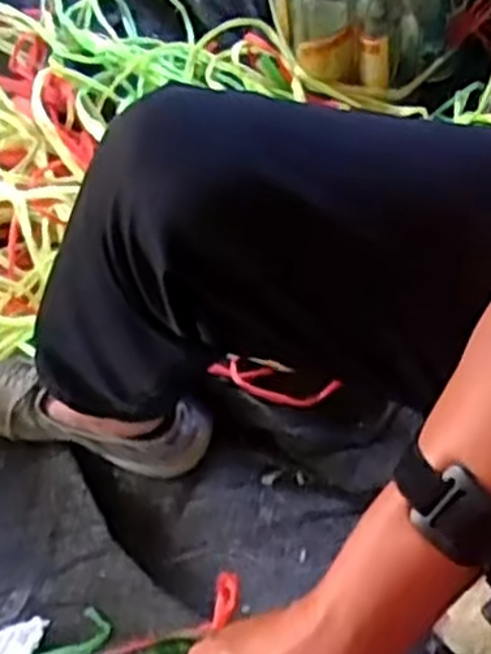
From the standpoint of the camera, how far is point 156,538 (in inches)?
35.17

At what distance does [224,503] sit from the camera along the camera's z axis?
0.899 meters

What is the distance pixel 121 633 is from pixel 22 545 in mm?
128

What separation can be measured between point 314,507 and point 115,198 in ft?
1.670

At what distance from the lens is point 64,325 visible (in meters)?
0.677

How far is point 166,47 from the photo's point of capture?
100.7 centimetres

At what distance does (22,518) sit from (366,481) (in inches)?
13.09

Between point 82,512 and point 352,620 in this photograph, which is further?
point 82,512

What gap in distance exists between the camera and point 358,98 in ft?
3.053

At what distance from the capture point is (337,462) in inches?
34.66

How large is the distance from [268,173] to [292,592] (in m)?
0.546

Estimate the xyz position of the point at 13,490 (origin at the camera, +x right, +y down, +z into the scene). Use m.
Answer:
(-0.222, 0.155, 0.933)

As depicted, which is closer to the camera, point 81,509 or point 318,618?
point 318,618

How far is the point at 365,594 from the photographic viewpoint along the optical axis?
1.397 ft

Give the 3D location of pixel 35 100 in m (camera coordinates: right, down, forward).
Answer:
(-0.217, -0.236, 0.937)

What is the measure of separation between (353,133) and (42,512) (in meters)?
0.601

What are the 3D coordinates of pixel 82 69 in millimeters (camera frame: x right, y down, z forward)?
(-188, -298, 1036)

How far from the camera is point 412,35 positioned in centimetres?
90.4

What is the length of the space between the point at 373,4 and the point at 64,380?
44.9 cm

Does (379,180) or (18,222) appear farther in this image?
(18,222)

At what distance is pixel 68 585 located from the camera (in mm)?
891

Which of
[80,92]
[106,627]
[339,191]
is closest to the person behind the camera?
[339,191]

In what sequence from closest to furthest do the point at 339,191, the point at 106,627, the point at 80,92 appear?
the point at 339,191 → the point at 106,627 → the point at 80,92
